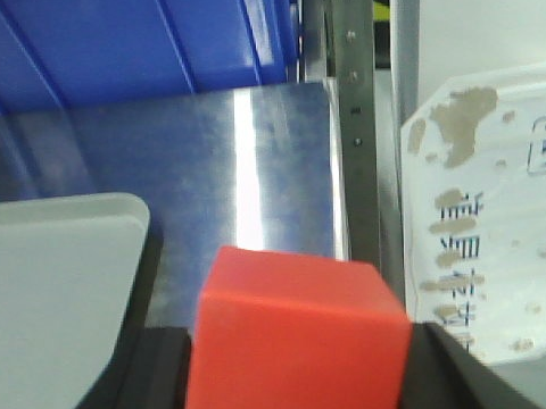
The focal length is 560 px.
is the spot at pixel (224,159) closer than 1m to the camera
Yes

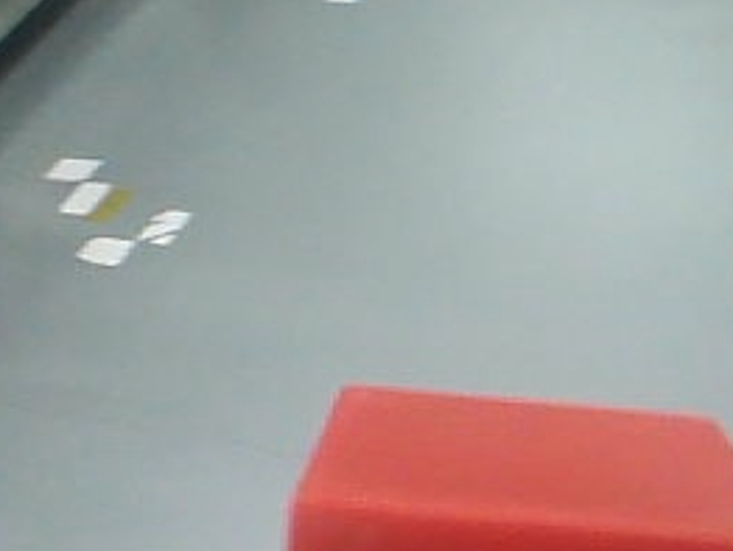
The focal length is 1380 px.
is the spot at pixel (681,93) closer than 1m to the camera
No

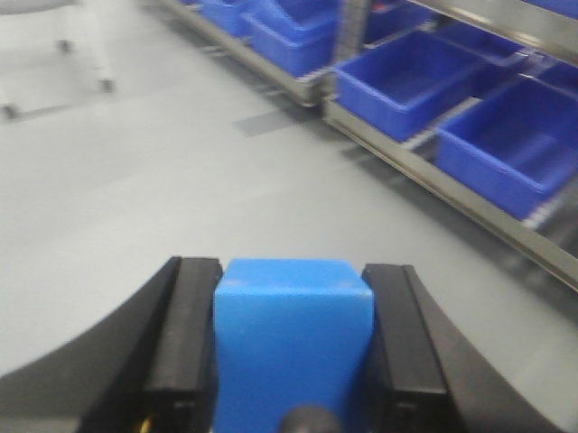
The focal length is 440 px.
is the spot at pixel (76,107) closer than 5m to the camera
Yes

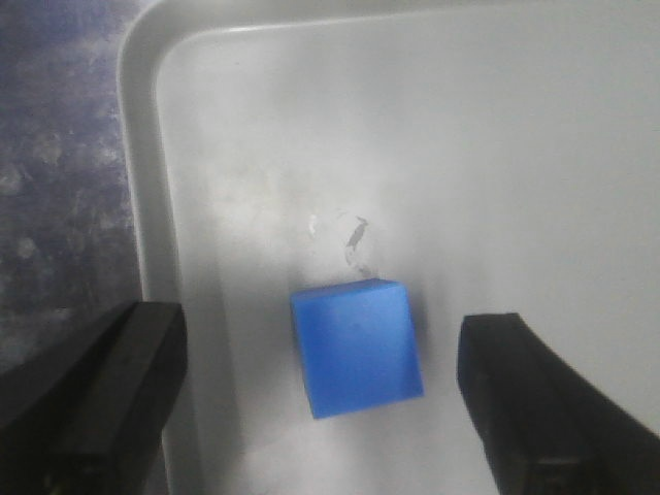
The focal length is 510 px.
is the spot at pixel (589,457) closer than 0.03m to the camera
No

